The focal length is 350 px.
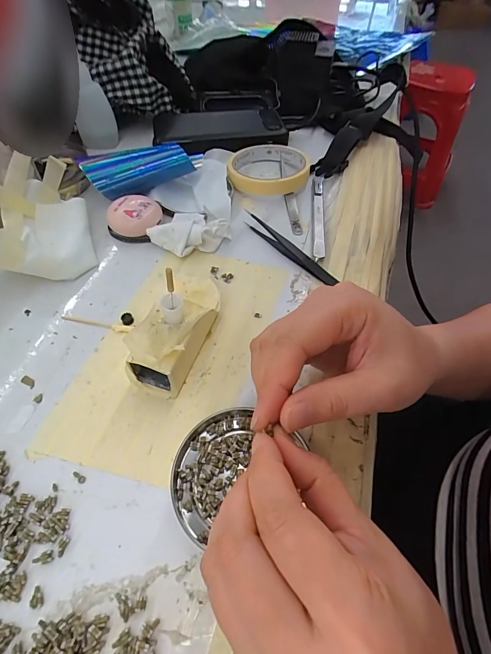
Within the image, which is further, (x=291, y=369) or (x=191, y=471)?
(x=191, y=471)

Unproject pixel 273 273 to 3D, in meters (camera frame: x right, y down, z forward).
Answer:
(0.024, -0.047, 0.307)

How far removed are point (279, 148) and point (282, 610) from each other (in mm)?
422

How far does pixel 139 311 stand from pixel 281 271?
0.124 m

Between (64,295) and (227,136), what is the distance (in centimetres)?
26.2

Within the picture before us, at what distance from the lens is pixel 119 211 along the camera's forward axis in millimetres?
315

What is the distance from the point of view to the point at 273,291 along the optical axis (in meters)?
0.295

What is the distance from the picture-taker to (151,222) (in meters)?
0.318

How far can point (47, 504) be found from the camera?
0.633 feet

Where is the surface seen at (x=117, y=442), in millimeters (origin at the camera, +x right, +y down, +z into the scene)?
(-78, 71, 216)

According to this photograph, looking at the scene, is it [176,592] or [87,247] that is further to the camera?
[87,247]

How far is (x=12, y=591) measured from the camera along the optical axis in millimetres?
169

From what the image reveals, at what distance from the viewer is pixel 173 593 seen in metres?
0.173

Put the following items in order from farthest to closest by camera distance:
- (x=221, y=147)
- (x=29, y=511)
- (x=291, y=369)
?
(x=221, y=147), (x=29, y=511), (x=291, y=369)

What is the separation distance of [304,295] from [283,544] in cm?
20.6

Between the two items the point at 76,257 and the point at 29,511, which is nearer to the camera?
the point at 29,511

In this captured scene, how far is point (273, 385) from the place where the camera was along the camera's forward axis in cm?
16.2

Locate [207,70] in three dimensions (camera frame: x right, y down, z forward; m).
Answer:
(-0.054, -0.369, 0.507)

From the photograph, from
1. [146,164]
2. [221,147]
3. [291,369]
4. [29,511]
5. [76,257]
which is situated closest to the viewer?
[291,369]

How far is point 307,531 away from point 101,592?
0.404ft

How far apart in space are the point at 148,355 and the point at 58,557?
0.365ft

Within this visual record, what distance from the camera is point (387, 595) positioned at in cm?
11.2

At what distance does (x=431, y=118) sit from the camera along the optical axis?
4.998 ft
